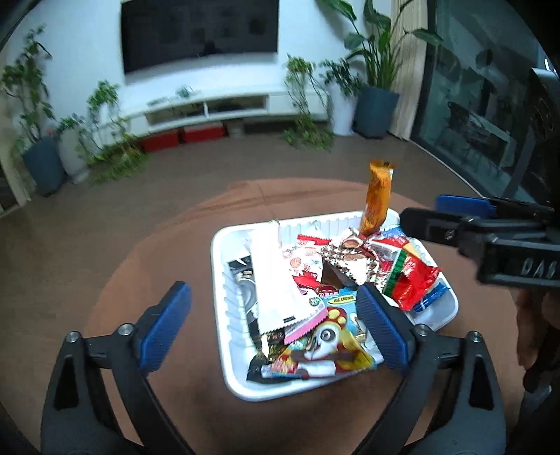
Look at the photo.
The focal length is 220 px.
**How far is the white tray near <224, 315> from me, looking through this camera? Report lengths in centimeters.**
18.5 cm.

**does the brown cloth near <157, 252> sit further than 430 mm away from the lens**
No.

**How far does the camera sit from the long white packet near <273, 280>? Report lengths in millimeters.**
187 mm.

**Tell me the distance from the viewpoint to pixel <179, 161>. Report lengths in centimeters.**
149.6 cm.

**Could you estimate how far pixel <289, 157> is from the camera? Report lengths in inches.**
60.5 in.

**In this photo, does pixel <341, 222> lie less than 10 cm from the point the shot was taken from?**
No.

